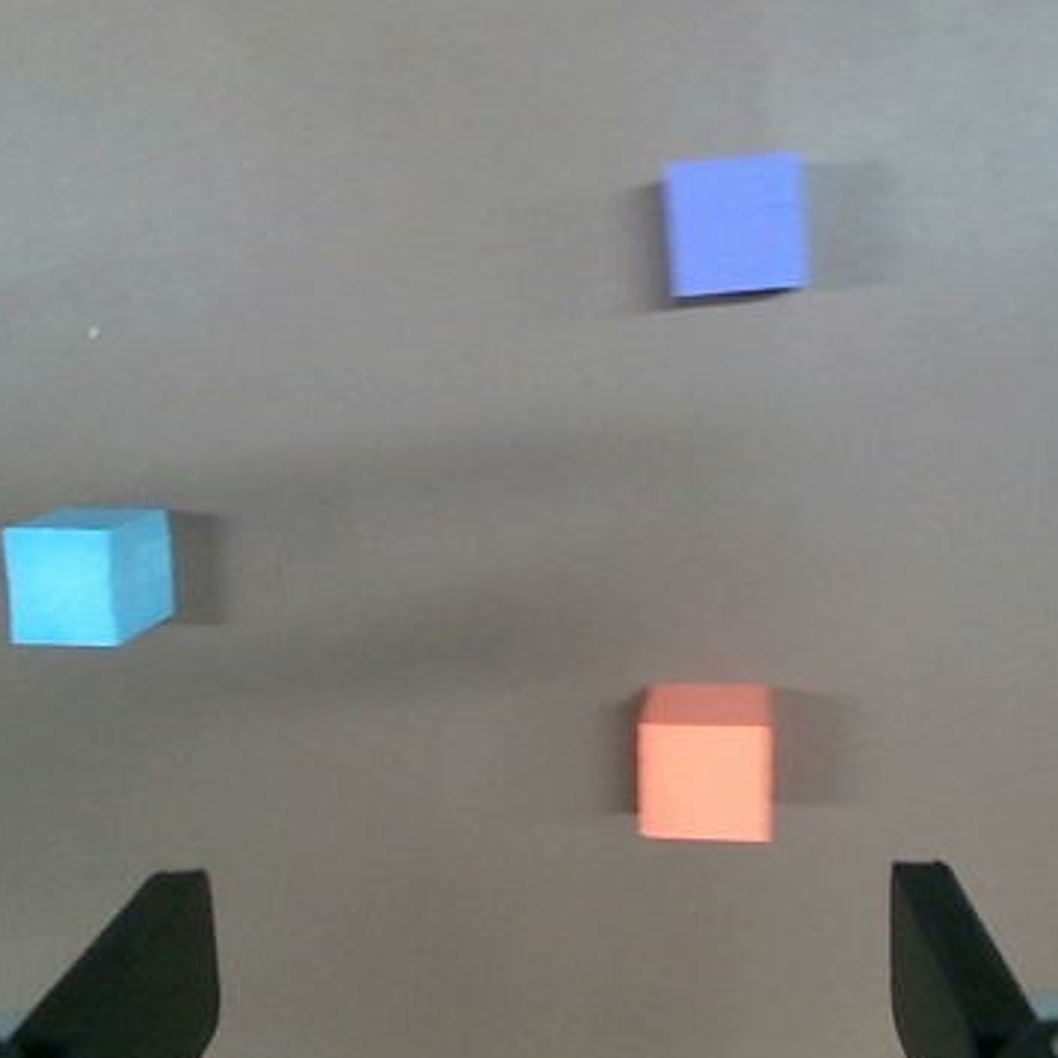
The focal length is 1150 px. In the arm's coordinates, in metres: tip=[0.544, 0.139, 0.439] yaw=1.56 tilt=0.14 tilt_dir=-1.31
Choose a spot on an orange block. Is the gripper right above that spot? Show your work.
Orange block: pixel (703, 736)
Going straight down, the gripper lands at: (713, 452)
Offset right in the picture ≈ -0.002 m
Offset up in the picture ≈ -0.132 m
Picture right, in the arm's axes = (cos(yaw), sin(yaw)) = (cos(1.56), sin(1.56)) = (0.011, 1.000)
Picture up, in the arm's axes = (-sin(yaw), cos(yaw)) = (-1.000, 0.011)
Move = offset right × picture right + offset up × picture up = -0.002 × (0.011, 1.000) + (-0.132) × (-1.000, 0.011) = (0.132, -0.003) m
Goal = tip + move = (0.544, 0.139) + (0.132, -0.003) = (0.676, 0.136) m
Length of the move = √(0.132² + (-0.003)²) = 0.132 m
Lined up (within 0.02 m)? 0.132 ≥ 0.02, so no
